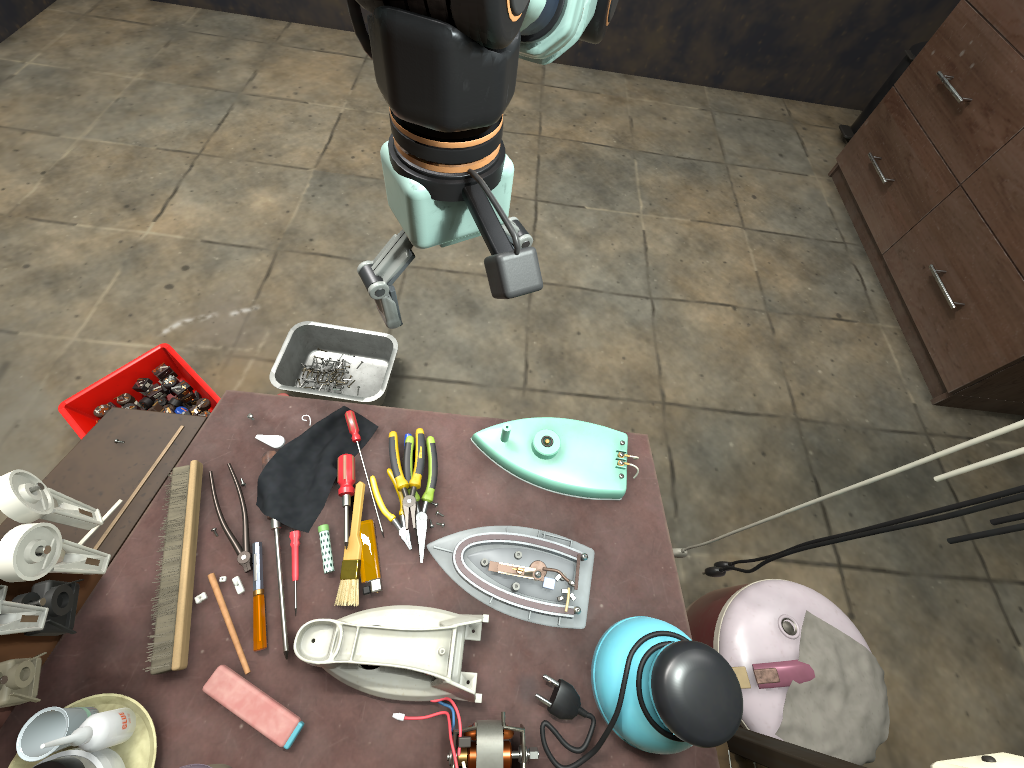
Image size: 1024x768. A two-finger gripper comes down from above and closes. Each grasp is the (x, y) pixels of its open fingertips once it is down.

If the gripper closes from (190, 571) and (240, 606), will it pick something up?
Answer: No

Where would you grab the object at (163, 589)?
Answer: [[157, 563], [206, 552]]

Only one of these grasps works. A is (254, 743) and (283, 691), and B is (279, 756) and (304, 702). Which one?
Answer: A

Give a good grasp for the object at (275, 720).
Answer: [[211, 722], [266, 663]]

